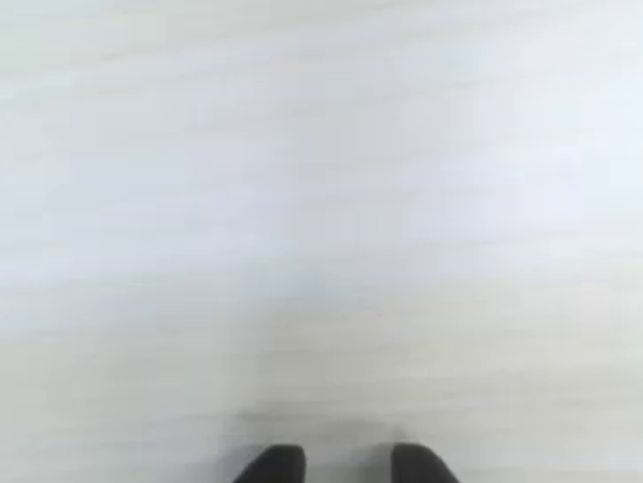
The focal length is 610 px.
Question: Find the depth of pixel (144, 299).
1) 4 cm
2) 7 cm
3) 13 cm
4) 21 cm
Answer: 3)

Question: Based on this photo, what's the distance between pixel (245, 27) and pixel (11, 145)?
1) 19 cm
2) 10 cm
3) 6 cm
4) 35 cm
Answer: 3)

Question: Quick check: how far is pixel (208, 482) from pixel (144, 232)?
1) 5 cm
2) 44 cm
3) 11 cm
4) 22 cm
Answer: 1)

